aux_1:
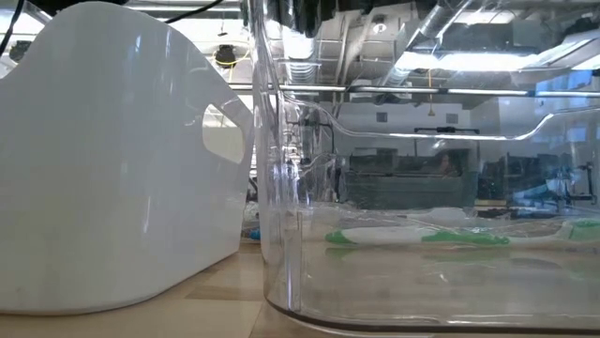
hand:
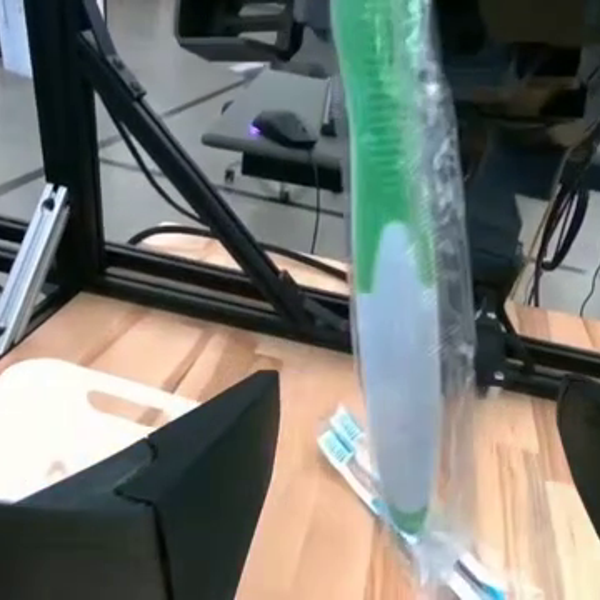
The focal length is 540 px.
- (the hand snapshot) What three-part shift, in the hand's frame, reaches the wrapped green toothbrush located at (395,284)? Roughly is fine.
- Left 1 cm, up 3 cm, back 1 cm
